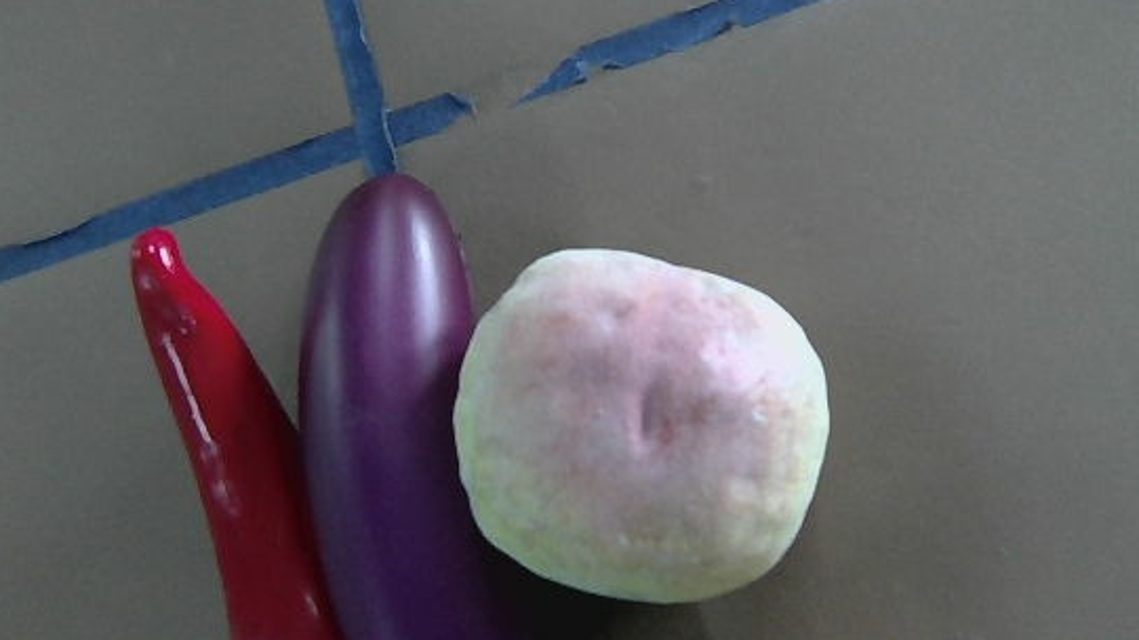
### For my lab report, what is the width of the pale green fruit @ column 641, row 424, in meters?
Approximately 0.074 m

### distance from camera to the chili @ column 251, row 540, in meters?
Approximately 0.231 m

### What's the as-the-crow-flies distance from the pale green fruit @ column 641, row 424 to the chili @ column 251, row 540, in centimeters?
Approximately 11.1 cm

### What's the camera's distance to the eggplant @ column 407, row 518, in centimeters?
Approximately 21.3 cm

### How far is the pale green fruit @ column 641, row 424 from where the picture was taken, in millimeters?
Approximately 181 mm

